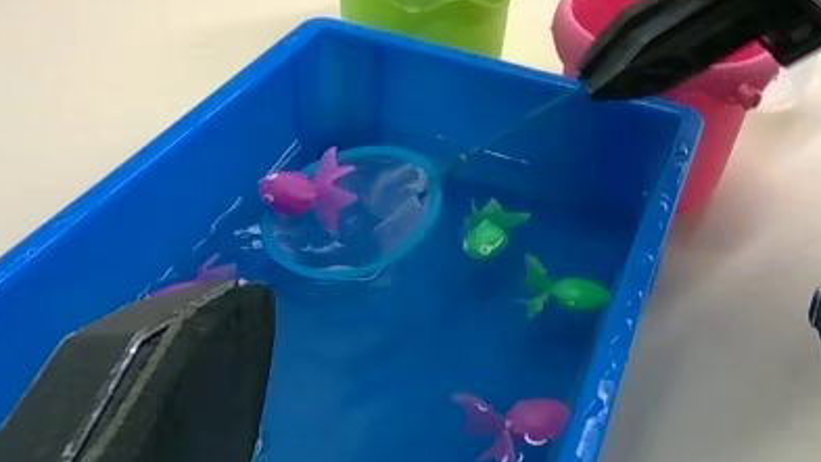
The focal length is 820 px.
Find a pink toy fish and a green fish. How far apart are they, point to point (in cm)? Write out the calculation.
Pink toy fish: pixel (289, 191), depth ≈ 33.0 cm
Green fish: pixel (577, 293), depth ≈ 32.0 cm
Offset in the image plane ≈ 12.3 cm
Depth offset = 33.0 - 32.0 = 1.0 cm
Total distance = √(offset in the image plane² + depth offset²) = √(12.3² + 1.0²) = 12.3 cm
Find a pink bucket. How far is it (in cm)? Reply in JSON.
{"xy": [721, 95], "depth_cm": 30.2}
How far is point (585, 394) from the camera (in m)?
0.213
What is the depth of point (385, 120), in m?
0.371
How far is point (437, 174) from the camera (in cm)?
36.7
